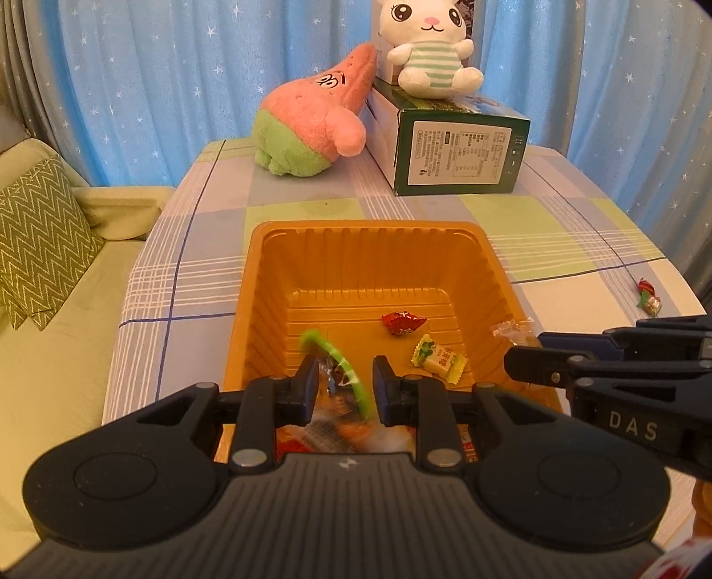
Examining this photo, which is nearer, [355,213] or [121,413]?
[121,413]

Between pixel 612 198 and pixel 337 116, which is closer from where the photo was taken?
pixel 337 116

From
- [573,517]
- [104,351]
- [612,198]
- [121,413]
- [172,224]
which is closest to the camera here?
[573,517]

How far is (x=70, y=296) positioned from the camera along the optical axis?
2.382 ft

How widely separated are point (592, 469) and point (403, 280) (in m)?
0.283

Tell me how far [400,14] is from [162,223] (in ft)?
1.386

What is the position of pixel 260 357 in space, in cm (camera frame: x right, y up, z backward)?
(-6.1, -5.3, -22.6)

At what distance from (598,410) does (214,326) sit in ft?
0.977

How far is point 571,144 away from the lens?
0.697 m

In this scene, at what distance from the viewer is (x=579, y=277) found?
0.352 metres

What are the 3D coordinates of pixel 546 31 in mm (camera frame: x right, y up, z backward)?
(452, 570, -490)

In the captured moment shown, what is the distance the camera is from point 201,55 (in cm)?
62.8

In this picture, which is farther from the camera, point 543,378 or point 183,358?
point 183,358

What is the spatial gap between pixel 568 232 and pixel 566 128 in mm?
395

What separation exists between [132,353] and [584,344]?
35.7 centimetres

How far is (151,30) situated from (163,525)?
1.022 meters

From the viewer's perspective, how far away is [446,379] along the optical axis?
0.258 metres

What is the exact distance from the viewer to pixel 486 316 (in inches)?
10.41

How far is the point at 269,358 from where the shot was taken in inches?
9.44

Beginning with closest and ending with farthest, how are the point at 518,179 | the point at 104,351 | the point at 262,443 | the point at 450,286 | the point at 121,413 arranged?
the point at 262,443, the point at 121,413, the point at 450,286, the point at 518,179, the point at 104,351

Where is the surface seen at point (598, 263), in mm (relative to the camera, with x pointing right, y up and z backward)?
(352, 26, -371)

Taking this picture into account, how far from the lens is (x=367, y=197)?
1.464 feet

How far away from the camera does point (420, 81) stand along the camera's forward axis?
35.1 centimetres
